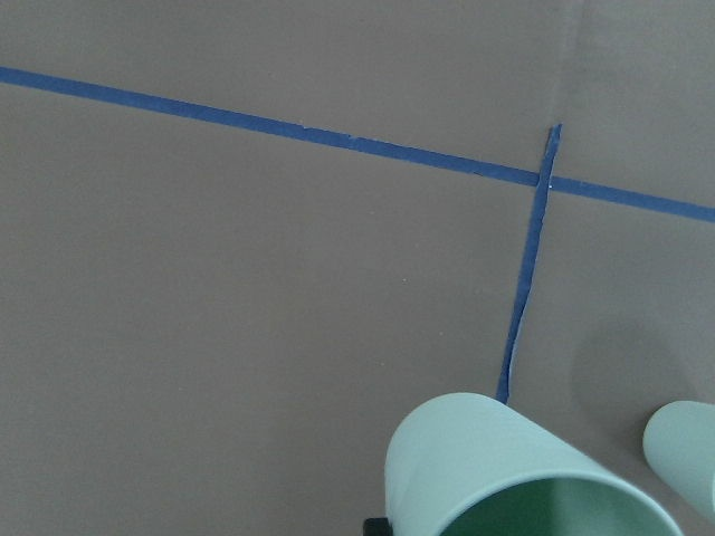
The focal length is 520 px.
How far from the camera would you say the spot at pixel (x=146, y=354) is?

34.1 centimeters from the camera.

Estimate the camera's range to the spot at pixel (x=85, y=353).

I'd estimate 33.9 centimeters.

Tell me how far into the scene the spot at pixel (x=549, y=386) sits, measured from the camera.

It's about 35.7 centimeters away.

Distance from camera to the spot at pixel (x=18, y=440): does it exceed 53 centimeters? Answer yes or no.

No.

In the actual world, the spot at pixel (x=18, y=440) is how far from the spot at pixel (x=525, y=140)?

39.2 centimeters

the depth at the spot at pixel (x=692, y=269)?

About 36.2 centimeters from the camera.

